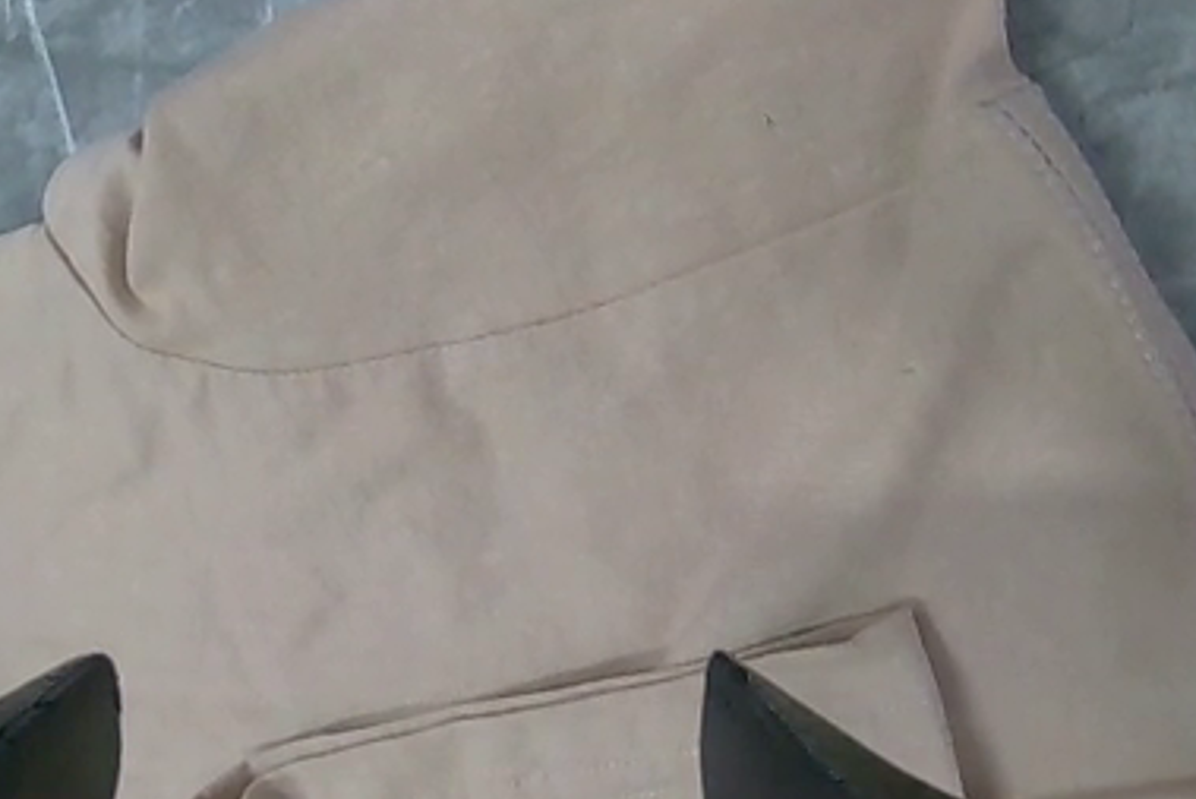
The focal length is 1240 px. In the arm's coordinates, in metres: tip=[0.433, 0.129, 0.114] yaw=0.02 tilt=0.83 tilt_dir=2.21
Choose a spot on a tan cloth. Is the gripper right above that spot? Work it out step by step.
Tan cloth: at (629, 288)
Going straight down, the gripper lands at: (703, 533)
Offset right in the image: about -0.014 m
Offset up in the image: about 0.044 m
Image right, in the arm's axes = (cos(yaw), sin(yaw)) = (cos(0.02), sin(0.02)) = (1.000, 0.020)
Image up, in the arm's axes = (-sin(yaw), cos(yaw)) = (-0.020, 1.000)
Move = offset right * image right + offset up * image up = -0.014 * (1.000, 0.020) + 0.044 * (-0.020, 1.000) = (-0.015, 0.044) m
Goal = tip + move = (0.433, 0.129) + (-0.015, 0.044) = (0.418, 0.173) m
Length of the move = sqrt((-0.015)^2 + 0.044^2) = 0.046 m
Lined up (within 0.02 m)? 0.046 >= 0.02, so no
